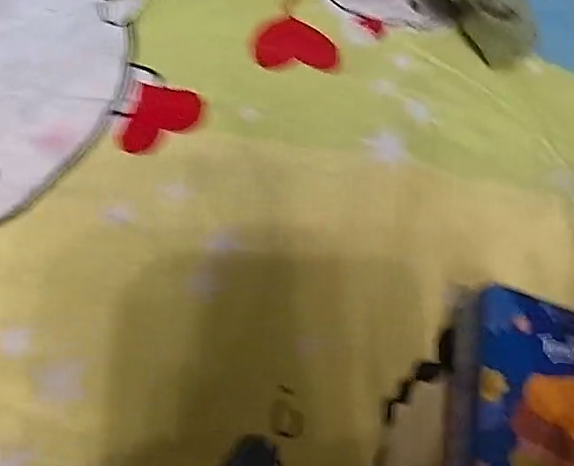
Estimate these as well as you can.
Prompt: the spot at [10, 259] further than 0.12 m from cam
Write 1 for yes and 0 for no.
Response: 1

